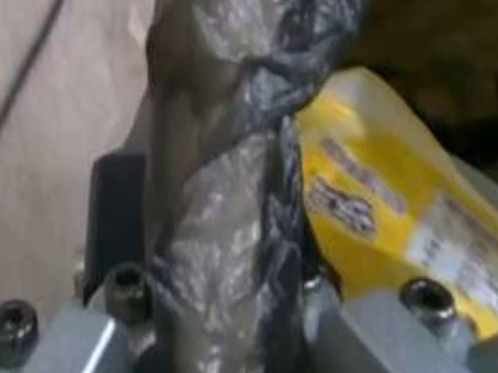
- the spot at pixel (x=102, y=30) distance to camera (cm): 49.0
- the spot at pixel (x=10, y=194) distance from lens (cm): 41.2
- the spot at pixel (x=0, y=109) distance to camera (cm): 42.0
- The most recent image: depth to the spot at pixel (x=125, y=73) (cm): 49.6
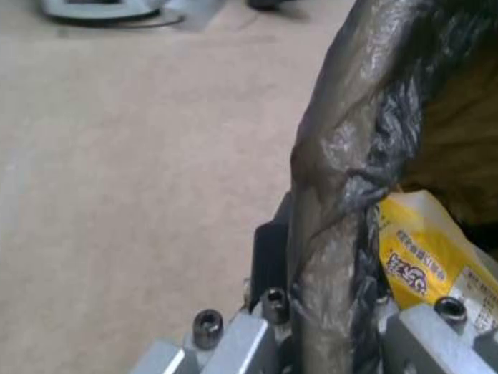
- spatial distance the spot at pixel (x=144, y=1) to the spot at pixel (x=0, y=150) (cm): 53.4
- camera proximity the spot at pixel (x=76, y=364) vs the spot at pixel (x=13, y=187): spot at pixel (x=76, y=364)
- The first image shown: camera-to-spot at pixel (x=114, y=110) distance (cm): 48.2
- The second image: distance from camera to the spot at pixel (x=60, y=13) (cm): 106.6
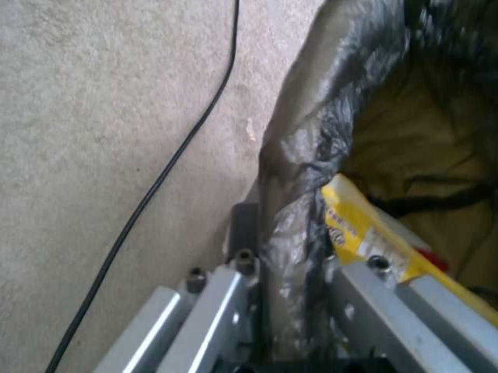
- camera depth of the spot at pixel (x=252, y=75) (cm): 43.5
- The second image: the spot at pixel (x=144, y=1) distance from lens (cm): 109.1
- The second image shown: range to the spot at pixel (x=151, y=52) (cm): 101.6
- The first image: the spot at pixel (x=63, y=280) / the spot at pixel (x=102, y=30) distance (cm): 16.6
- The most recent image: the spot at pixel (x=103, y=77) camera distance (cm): 28.9
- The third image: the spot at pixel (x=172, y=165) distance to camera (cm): 31.9
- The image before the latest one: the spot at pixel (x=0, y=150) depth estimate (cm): 75.2
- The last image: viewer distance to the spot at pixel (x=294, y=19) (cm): 53.8
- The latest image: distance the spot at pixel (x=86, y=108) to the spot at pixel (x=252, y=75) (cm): 25.8
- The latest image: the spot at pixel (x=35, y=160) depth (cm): 23.8
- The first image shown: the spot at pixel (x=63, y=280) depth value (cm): 42.2
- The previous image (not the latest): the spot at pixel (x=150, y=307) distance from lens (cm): 54.5
